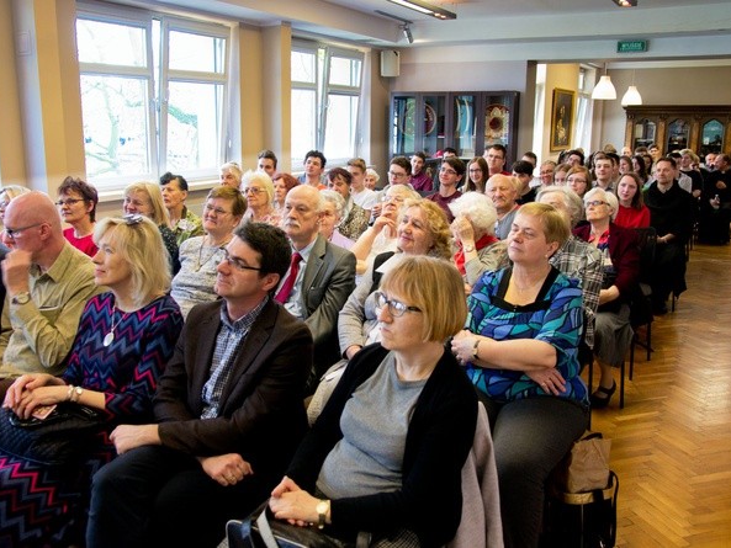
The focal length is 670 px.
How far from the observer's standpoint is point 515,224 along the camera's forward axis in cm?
268

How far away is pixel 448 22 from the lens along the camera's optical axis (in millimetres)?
9835

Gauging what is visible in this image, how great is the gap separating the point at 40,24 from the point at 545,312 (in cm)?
503

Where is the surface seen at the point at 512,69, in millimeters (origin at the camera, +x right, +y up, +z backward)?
(2295, 3203, -10596)

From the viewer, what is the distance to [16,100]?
5.77 metres

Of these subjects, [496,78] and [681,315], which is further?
[496,78]

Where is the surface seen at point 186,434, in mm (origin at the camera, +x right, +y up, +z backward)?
(-577, -517, -2166)

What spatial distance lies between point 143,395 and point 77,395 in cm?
22

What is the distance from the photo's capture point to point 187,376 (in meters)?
2.35

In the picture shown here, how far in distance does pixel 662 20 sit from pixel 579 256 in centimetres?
657

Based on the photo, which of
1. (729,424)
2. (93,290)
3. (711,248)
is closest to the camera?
(93,290)

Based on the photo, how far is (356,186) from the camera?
7.37 metres

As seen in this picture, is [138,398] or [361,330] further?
[361,330]

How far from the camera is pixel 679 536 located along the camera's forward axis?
2.76m

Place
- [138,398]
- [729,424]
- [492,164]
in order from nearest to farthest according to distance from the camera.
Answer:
[138,398]
[729,424]
[492,164]

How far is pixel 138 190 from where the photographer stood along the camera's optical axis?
4389mm

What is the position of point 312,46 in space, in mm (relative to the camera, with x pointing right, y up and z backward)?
(-761, 3273, -9668)

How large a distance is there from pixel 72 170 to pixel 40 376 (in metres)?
4.24

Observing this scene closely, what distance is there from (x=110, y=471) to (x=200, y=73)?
6697mm

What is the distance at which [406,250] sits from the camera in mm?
3184

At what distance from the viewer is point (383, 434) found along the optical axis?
1.89 m

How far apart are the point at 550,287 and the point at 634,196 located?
10.8ft

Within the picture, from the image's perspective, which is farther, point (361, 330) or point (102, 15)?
point (102, 15)
